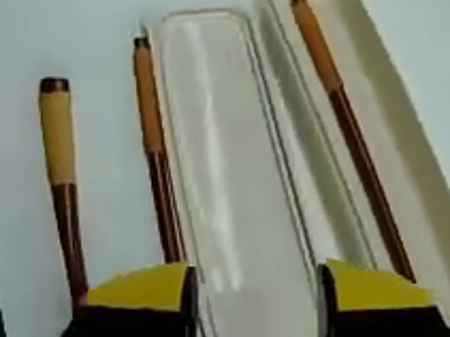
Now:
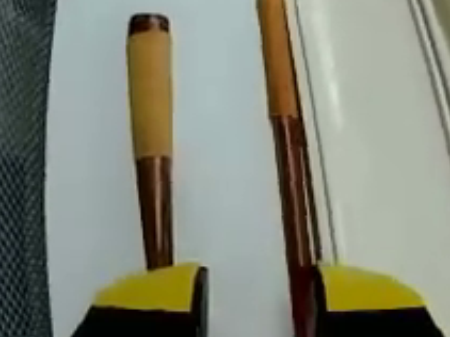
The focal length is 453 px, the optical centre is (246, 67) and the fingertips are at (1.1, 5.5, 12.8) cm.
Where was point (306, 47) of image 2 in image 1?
[169, 100]
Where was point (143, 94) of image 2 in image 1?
[53, 139]
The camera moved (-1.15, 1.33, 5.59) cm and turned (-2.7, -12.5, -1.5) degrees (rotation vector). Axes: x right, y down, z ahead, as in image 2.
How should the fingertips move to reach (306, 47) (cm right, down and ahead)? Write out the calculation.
Same point in image 1: (169, 100)
Lens distortion: small
Without the rotation = (169, 100) rotated by (2.7, 12.5, 1.5) degrees = (268, 78)
Disparity in x = 268 - 306 = -38 px
Pixels from centre = 268 - 246 = 22 px
Depth = (focal length × move right - pixels from centre × move ahead) / disparity = (453 × (-1.15) - 22 × 5.59) / (-38) = (-520.95 - 122.98) / (-38) = -643.93 / (-38) = 16.9 cm
Right of the camera = (x - centre x) × depth / focal length = (306 - 246) × 16.9 / 453 = 2.2 cm
Down from the camera = (y - centre y) × depth / focal length = (47 - 67) × 16.9 / 453 = -0.7 cm
Offset = (right, down, depth) - fingertips = (2.2, -0.7, 16.9) - (1.1, 5.5, 12.8) = (1.1, -6.2, 4.1) cm
Between the fingers? no
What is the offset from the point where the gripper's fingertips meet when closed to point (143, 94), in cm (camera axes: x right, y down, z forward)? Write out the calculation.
Same point in image 1: (53, 139)
Lens distortion: too large to triangulate
Estimated depth ≈ 15.1 cm
Right of the camera = (x - centre x) × depth / focal length = (143 - 246) × 15.1 / 453 = -3.4 cm
Down from the camera = (y - centre y) × depth / focal length = (94 - 67) × 15.1 / 453 = 0.9 cm
Offset = (right, down, depth) - fingertips = (-3.4, 0.9, 15.1) - (1.1, 5.5, 12.8) = (-4.5, -4.6, 2.3) cm
Between the fingers? no
